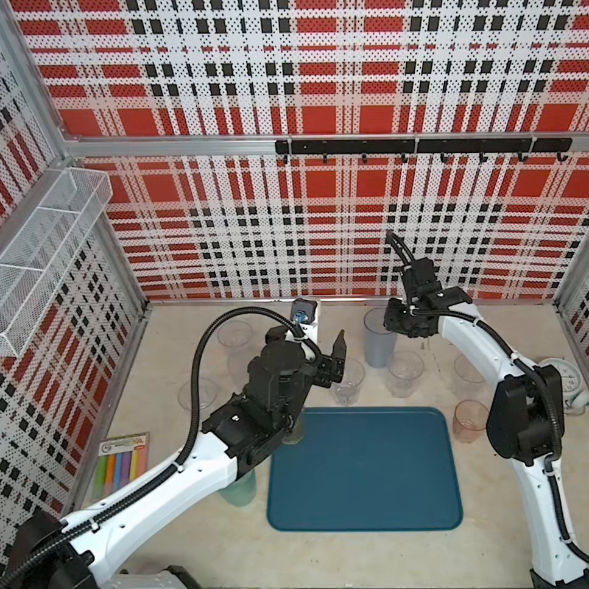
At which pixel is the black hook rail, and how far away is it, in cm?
(520, 146), 90.3 cm
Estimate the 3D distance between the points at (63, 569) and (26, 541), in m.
0.050
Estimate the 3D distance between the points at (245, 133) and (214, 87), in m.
0.098
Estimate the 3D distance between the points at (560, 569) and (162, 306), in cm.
109.9
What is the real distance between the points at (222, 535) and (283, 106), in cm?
83.3
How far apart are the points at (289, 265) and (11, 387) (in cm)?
67.6
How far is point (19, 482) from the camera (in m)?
0.802
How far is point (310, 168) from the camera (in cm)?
97.7
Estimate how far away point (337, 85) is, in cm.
84.2
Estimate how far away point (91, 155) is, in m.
0.937
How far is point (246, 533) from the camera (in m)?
0.852
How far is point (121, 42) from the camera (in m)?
0.783
